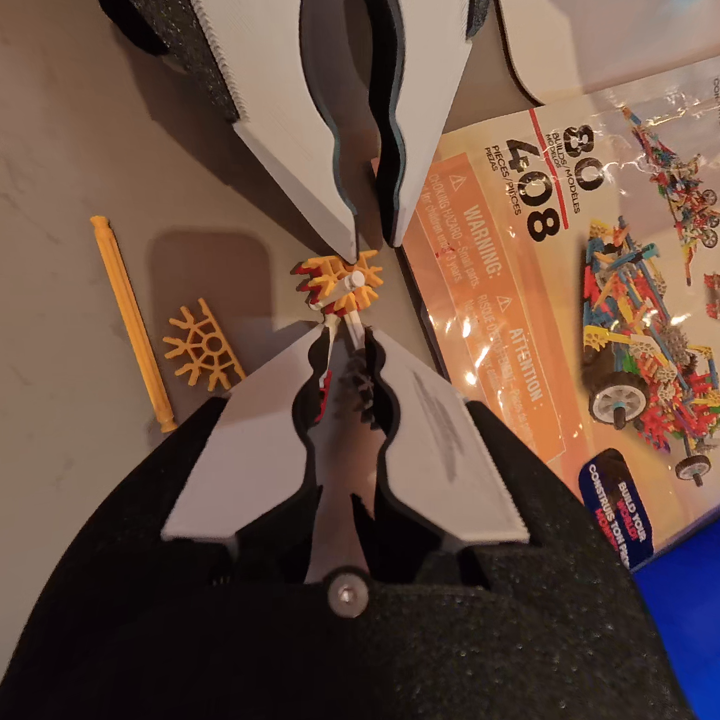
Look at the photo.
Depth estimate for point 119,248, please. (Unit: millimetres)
140
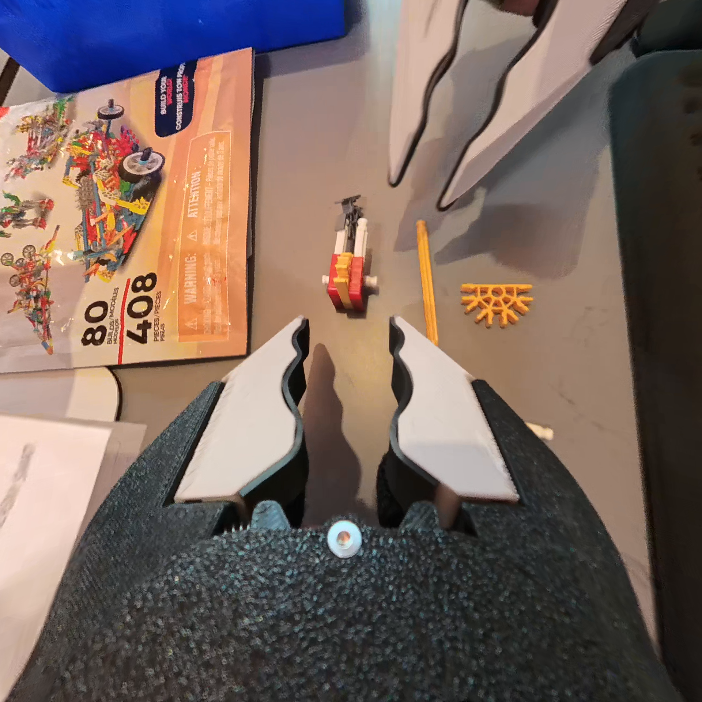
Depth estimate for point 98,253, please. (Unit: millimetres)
212
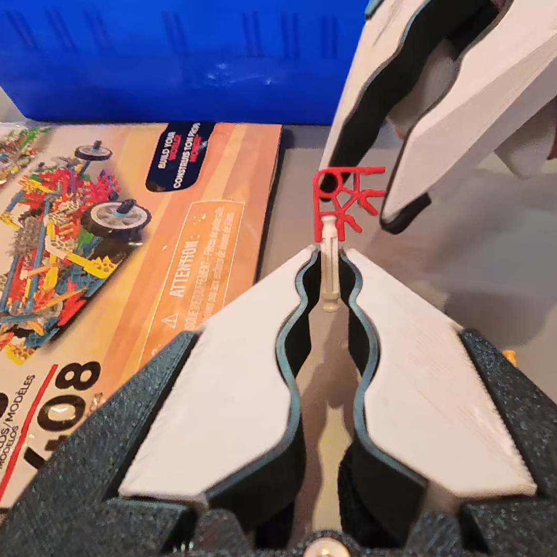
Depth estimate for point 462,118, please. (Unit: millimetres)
109
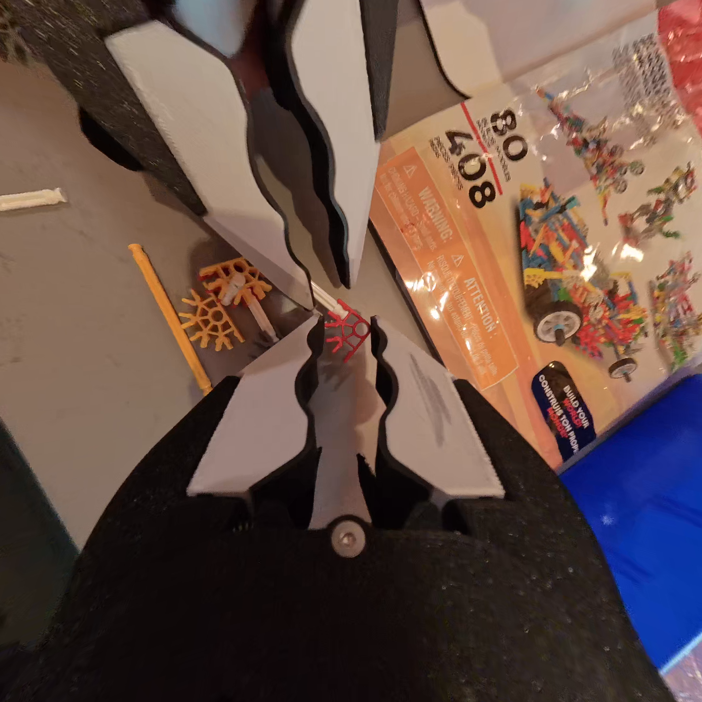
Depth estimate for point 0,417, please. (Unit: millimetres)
150
